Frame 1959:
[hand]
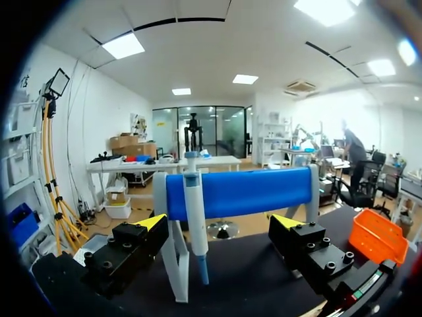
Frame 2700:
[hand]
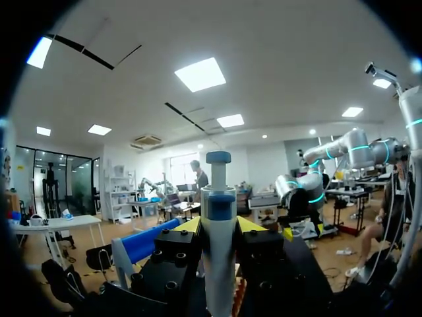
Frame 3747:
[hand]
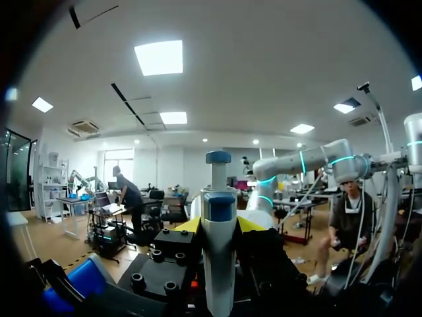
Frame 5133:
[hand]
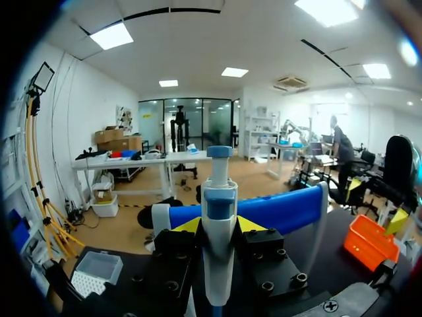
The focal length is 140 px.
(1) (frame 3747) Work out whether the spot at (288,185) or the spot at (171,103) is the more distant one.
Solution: spot at (288,185)
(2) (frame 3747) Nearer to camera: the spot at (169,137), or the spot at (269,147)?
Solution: spot at (169,137)
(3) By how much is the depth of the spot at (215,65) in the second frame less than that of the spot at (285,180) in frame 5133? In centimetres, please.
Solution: 137
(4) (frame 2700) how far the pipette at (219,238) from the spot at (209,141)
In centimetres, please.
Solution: 477
